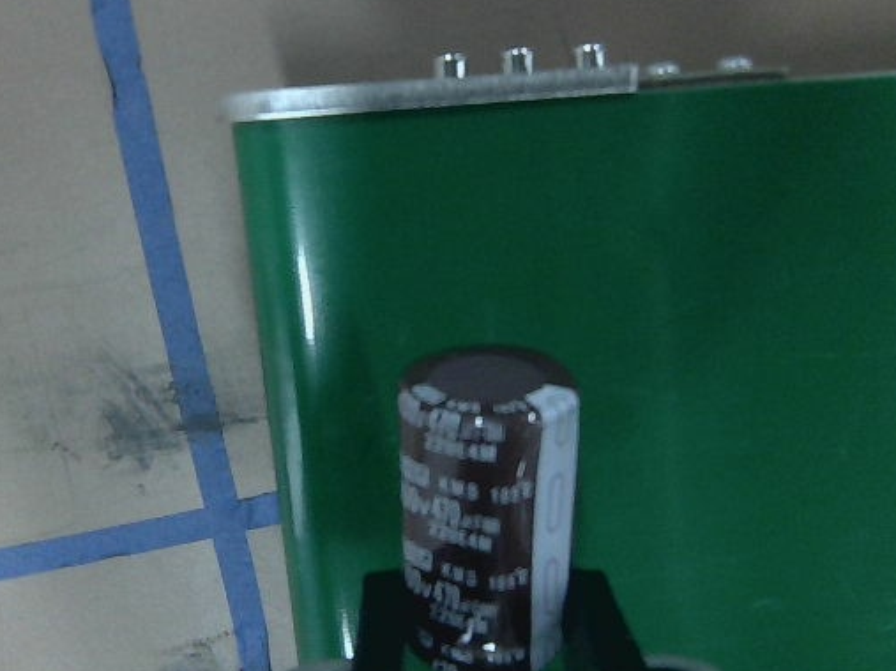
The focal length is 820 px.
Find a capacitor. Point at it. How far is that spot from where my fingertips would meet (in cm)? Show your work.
Where the fingertips would meet: at (481, 622), depth ~ 16.0 cm
Capacitor: at (486, 414), depth ~ 13.1 cm
Forward = object depth - fingertip depth = 13.1 - 16.0 = -2.9 cm
Right of the fingertips ~ -0.1 cm
Down from the fingertips ~ -4.4 cm
Total distance = sqrt(forward**2 + right**2 + down**2) = sqrt((-2.9)**2 + (-0.1)**2 + (-4.4)**2) = 5.3 cm
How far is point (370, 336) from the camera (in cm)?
16.9
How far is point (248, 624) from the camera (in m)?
0.255
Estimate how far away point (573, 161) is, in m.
0.167
